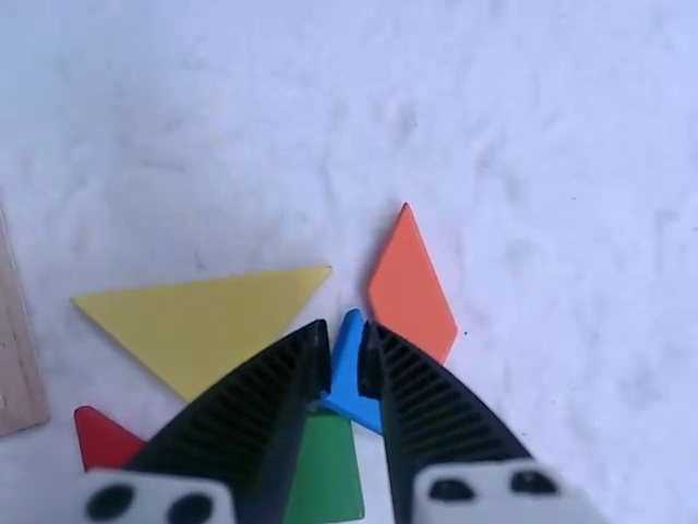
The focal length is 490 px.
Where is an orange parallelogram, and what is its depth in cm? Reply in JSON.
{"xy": [413, 286], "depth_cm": 17.8}
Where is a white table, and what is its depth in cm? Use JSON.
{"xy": [524, 131], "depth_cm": 18.3}
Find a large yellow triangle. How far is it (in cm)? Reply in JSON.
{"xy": [208, 321], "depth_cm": 18.4}
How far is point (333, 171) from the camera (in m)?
0.19
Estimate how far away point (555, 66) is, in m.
0.18
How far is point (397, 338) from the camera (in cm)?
12.2
